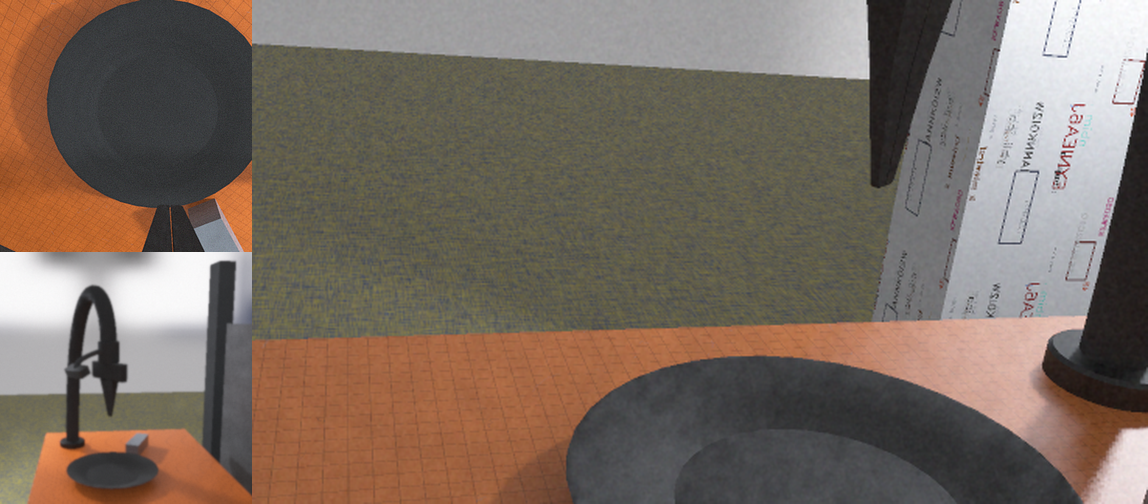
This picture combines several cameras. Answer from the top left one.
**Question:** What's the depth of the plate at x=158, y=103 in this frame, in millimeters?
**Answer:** 311 millimeters.

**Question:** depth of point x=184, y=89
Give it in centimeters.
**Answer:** 30 centimeters.

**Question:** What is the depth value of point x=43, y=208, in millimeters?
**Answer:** 405 millimeters.

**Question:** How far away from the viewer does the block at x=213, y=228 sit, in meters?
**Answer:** 0.33 meters.

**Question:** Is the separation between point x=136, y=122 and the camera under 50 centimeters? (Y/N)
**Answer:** Y.

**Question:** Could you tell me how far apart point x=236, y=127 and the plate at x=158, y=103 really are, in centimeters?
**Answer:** 10 centimeters.

